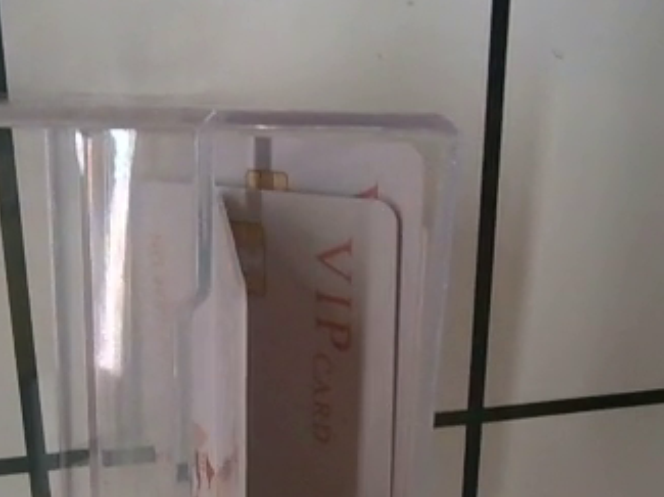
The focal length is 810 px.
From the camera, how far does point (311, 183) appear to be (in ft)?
0.330

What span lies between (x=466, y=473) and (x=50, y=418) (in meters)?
0.099

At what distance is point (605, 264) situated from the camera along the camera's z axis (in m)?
0.194

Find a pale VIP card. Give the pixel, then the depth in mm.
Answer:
[334,403], 98 mm

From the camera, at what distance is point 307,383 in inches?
3.91

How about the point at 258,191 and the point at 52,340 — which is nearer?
the point at 258,191

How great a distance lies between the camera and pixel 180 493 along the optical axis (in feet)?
0.507

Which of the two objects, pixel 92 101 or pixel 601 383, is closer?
pixel 92 101

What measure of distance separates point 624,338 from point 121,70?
0.425 feet

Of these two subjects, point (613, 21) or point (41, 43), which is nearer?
point (41, 43)

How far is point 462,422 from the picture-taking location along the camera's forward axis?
0.190m

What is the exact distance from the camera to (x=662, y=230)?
0.196m

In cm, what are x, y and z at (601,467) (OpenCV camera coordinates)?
(6.7, 5.5, 20.5)

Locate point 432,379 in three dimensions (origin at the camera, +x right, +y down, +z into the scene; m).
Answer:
(0.022, 0.030, 0.183)

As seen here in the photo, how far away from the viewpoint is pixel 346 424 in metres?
0.097

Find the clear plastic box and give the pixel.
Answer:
(13,363)

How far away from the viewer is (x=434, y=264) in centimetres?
17.2

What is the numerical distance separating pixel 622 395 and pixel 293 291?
131 millimetres

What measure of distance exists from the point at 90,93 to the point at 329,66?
47mm
